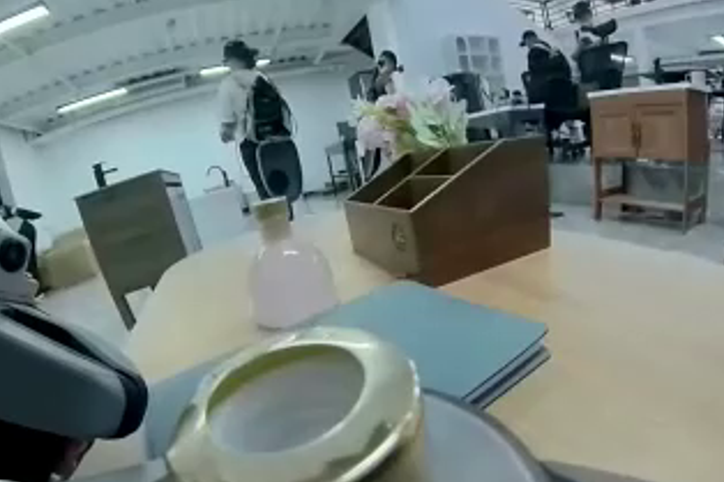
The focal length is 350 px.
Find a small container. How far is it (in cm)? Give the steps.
Pixel: (291, 280)
Edge pixels: (253, 268), (323, 257)
Span in the image = √((323 - 253)² + (268 - 257)²) = 71 px
Physical span ≈ 6.0 cm
Depth = focal length · physical span / span in the image = 350 · 6.0 / 71 = 29.6 cm
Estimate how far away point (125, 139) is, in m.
4.611
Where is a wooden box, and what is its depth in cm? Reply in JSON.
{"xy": [439, 217], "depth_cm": 28.8}
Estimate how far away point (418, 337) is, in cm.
21.0
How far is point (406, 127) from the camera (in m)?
0.441
